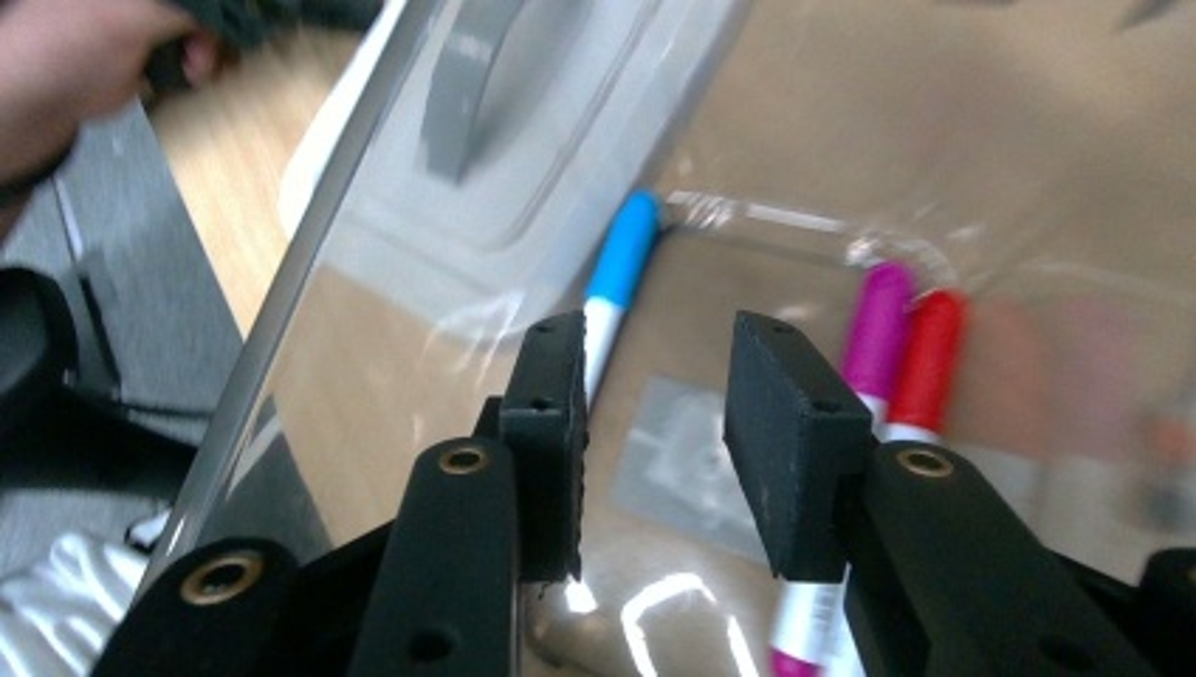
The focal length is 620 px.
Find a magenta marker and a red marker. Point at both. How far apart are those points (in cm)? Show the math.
Magenta marker: pixel (878, 331), depth ≈ 19.6 cm
Red marker: pixel (929, 365), depth ≈ 19.2 cm
Difference in the image plane ≈ 1.8 cm
Depth difference = 19.6 - 19.2 = 0.4 cm
Distance = sqrt(difference in the image plane^2 + depth difference^2) = sqrt(1.8^2 + 0.4^2) = 1.8 cm
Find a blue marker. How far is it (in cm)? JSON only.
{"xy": [616, 269], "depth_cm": 23.3}
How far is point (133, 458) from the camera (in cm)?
46.4
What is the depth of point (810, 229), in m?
0.232
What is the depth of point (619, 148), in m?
0.258
